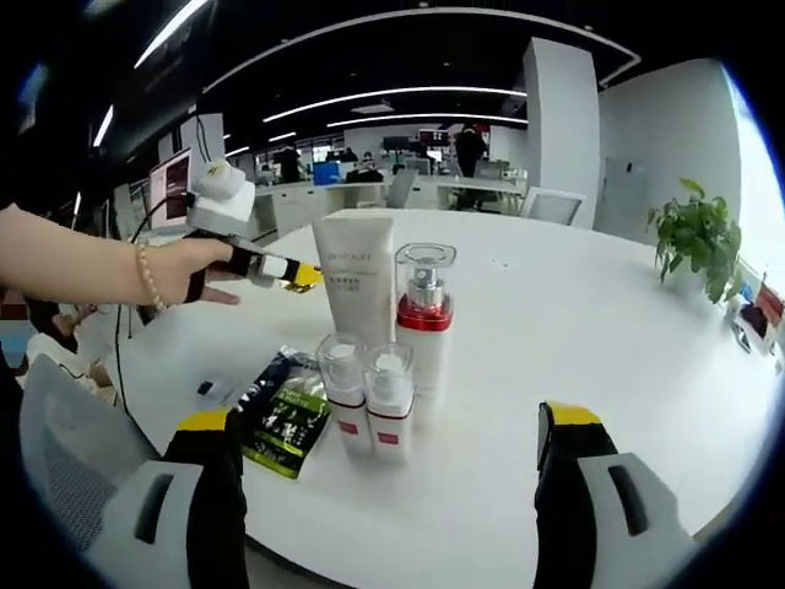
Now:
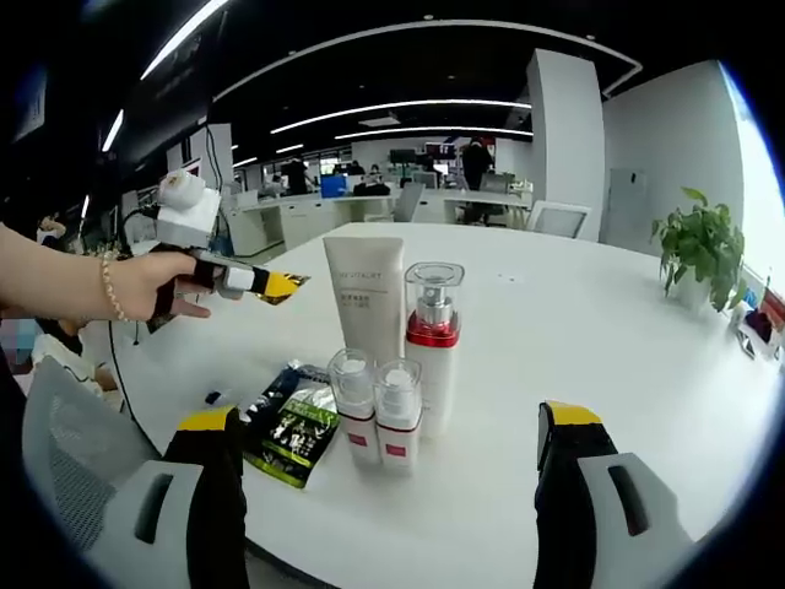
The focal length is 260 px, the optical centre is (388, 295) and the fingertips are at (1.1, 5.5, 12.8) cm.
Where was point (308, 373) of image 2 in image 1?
[299, 361]
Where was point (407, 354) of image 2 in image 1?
[398, 337]
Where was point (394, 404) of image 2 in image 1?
[385, 390]
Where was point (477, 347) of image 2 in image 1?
[470, 333]
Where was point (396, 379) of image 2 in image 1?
[387, 364]
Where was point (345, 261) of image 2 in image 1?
[334, 243]
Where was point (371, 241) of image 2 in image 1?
[360, 221]
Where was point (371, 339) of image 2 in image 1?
[360, 322]
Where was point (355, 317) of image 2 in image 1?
[344, 300]
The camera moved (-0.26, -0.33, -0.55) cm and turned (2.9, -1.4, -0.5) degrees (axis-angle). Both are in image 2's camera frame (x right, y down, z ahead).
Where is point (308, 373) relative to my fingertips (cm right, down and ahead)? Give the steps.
In image 1: (299, 361)
Lens distortion: small
With the camera's turn undone = (299, 361) rotated by (-2.9, 1.4, 0.5) degrees = (304, 374)
Shift in x = 304 − 308 = -4 px, too small to triangulate
Estimated depth ≈ 32.0 cm
Right of the camera ≈ -10.5 cm
Down from the camera ≈ 10.3 cm
From the fingertips = (right, down, depth) − fingertips = (-10.5, 10.3, 32.0) − (1.1, 5.5, 12.8) = (-11.6, 4.8, 19.2) cm
Between the fingers? no
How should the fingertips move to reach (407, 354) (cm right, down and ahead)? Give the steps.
In image 1: (398, 337)
Lens distortion: small
With the camera's turn undone = (398, 337) rotated by (-2.9, 1.4, 0.5) degrees = (404, 351)
Shift in x = 404 − 407 = -3 px, too small to triangulate
Estimated depth ≈ 18.7 cm
Right of the camera = (x − centre x) × depth / focal length = (407 − 388) × 18.7 / 260 = 1.4 cm
Down from the camera = (y − centre y) × depth / focal length = (354 − 295) × 18.7 / 260 = 4.2 cm
From the fingertips = (right, down, depth) − fingertips = (1.4, 4.2, 18.7) − (1.1, 5.5, 12.8) = (0.3, -1.3, 5.9) cm
Between the fingers? no
